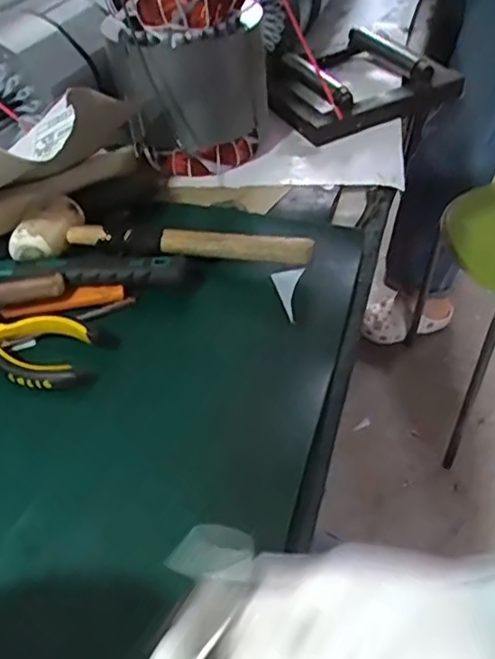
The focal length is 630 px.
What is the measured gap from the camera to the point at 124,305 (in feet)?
1.74

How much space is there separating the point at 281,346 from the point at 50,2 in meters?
0.46

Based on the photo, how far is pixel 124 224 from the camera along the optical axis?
55.3 cm

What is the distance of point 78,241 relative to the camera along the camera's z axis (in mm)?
557

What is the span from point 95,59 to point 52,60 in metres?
0.07

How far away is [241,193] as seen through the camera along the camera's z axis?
63.5 centimetres

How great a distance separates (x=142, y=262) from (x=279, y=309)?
0.393ft

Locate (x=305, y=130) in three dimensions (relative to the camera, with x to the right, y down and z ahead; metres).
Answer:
(0.067, -0.233, 0.731)

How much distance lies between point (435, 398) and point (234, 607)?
1.29m

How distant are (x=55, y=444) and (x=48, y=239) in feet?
0.61

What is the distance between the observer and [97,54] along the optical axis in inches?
25.50

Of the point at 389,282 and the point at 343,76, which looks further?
the point at 389,282

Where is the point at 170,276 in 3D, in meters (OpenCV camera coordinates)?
(-0.062, -0.043, 0.512)

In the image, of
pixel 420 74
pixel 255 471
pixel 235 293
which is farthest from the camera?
pixel 420 74

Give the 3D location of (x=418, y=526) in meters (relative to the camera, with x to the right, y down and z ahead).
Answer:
(0.337, 0.387, 1.241)

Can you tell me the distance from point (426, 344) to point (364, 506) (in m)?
0.52

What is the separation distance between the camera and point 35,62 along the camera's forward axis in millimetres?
582

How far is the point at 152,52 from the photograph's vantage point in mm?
583

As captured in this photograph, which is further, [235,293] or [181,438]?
[235,293]

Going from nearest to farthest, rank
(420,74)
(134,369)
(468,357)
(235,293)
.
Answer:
(134,369) < (235,293) < (420,74) < (468,357)

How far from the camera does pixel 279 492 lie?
40.6 centimetres

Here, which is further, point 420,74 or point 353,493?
point 353,493

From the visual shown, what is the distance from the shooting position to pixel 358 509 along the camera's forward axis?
1.25m
